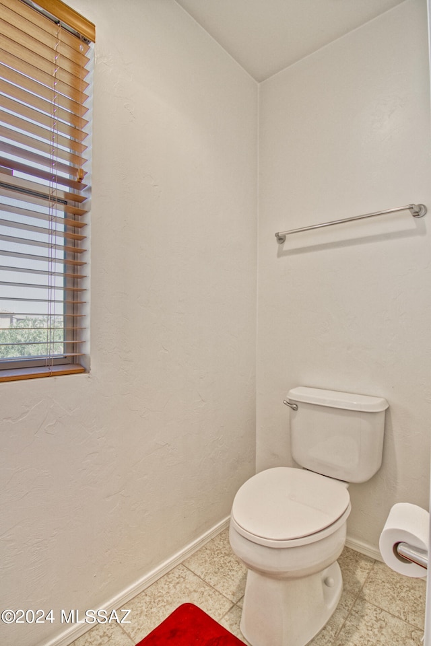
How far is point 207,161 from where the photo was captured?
1573 mm

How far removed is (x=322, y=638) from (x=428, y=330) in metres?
1.16

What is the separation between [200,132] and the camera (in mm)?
1533

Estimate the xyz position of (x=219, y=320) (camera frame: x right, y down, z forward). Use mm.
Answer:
(18, -12, 1637)

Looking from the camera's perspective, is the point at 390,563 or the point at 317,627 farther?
the point at 317,627

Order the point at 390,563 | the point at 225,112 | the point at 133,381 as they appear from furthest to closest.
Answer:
the point at 225,112, the point at 133,381, the point at 390,563

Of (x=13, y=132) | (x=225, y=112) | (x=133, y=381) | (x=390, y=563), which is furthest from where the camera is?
(x=225, y=112)

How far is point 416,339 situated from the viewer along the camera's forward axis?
1.37m

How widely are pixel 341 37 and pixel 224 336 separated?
1529mm

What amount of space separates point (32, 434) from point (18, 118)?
0.93 meters

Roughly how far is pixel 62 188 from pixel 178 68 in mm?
795

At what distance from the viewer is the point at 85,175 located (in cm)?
114

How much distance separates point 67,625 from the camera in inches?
41.7

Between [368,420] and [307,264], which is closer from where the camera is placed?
[368,420]

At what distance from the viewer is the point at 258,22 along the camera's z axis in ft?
4.96

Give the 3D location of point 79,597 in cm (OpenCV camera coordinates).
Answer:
(-45, 90, 109)

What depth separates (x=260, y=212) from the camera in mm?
1881

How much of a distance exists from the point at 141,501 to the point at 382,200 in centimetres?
160

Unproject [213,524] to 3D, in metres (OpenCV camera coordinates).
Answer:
(-0.01, 0.98, 1.62)

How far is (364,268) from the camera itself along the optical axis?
1.51m

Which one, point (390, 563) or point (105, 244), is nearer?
point (390, 563)

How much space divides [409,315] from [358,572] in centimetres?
109

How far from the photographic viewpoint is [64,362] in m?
1.15
